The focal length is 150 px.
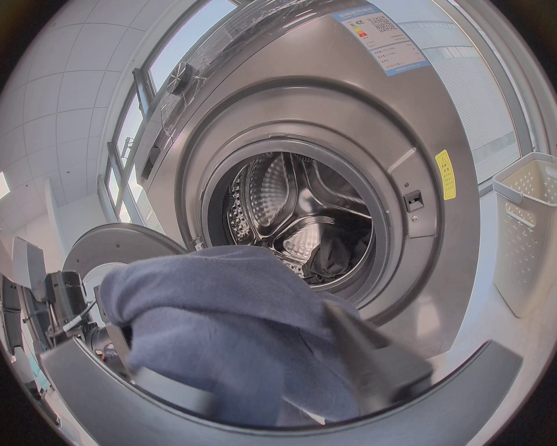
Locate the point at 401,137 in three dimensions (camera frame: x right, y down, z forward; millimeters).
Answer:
(130, -90, 119)

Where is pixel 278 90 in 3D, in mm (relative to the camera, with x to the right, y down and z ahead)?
(-1, -157, 143)

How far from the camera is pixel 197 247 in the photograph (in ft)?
1.026

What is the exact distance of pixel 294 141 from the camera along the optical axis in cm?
16.2

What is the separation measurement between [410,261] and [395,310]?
0.099m

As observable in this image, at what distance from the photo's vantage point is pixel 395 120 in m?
0.113

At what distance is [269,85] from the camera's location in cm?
14.1

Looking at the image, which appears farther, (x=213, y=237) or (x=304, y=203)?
(x=304, y=203)

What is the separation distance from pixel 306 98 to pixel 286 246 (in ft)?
1.606

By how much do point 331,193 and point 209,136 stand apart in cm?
36.2

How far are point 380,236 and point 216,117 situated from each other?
0.277 m

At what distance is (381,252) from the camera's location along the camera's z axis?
17.2 cm

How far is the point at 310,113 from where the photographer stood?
0.481 feet

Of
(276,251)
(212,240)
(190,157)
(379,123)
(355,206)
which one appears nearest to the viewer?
(379,123)

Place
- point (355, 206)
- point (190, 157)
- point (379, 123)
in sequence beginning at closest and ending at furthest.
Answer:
point (379, 123) → point (190, 157) → point (355, 206)

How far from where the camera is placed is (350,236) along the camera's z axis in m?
0.367

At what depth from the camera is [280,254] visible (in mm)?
580

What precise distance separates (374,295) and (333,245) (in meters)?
0.165

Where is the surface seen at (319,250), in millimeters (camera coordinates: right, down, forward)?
(105, 76, 388)

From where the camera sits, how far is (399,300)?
0.182m

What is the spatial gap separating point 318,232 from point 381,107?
0.413 meters

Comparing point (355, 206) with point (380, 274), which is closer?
point (380, 274)

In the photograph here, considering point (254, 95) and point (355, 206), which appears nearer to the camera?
point (254, 95)
